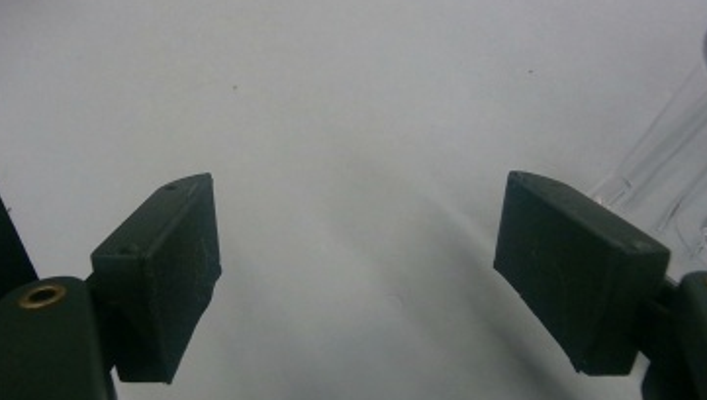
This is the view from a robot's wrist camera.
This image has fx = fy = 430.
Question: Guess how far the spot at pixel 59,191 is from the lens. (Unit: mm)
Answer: 181 mm

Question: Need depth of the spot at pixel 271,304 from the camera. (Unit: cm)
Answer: 14.0 cm

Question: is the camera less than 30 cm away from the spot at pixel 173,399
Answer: Yep

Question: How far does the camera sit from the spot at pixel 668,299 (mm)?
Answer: 71 mm

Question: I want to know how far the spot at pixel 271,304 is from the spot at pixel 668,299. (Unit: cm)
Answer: 10.6 cm

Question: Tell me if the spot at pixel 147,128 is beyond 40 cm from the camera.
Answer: Nope

